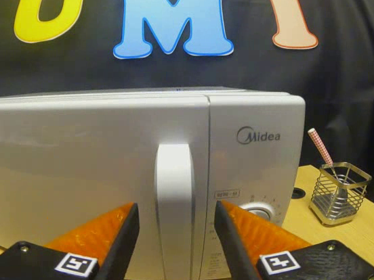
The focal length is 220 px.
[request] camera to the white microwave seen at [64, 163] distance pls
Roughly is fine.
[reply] 6 inches
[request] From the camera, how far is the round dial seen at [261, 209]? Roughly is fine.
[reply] 7 inches
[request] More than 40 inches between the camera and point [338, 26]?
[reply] No
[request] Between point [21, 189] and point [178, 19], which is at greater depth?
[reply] Point [178, 19]
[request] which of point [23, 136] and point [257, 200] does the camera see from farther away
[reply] Point [257, 200]
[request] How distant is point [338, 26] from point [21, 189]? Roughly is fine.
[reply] 36 inches
